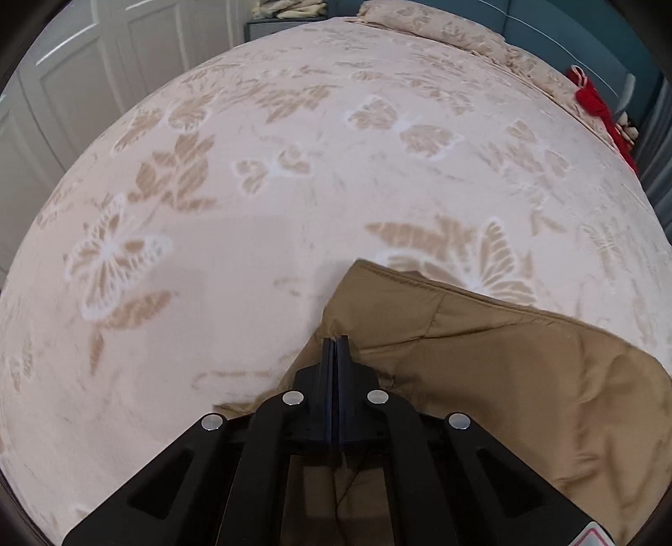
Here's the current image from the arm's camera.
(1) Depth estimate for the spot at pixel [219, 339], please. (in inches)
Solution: 4.9
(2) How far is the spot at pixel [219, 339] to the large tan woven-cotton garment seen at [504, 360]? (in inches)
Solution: 6.5
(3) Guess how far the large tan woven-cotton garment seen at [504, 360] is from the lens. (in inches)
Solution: 5.2
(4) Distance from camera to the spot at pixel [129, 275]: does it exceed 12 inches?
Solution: nope
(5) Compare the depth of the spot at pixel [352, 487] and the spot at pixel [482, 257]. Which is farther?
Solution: spot at pixel [482, 257]
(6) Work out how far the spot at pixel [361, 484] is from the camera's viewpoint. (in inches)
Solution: 4.0
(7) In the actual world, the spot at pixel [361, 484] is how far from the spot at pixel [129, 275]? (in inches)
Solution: 7.4
